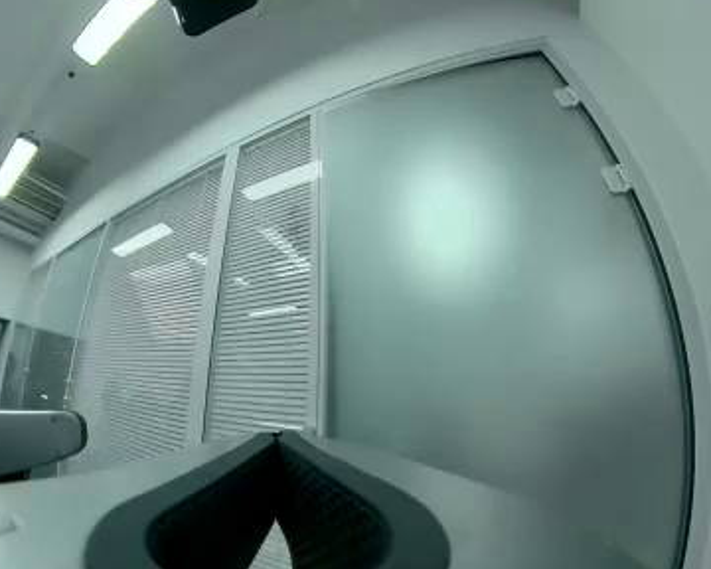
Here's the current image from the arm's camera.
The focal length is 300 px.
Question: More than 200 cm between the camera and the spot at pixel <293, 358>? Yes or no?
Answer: No.

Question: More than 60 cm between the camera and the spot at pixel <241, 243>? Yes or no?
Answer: Yes.

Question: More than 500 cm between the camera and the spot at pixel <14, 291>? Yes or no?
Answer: No.

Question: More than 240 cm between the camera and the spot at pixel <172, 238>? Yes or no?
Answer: No.

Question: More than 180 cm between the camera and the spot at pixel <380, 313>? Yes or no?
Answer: No.

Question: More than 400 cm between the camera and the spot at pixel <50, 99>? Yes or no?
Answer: No.

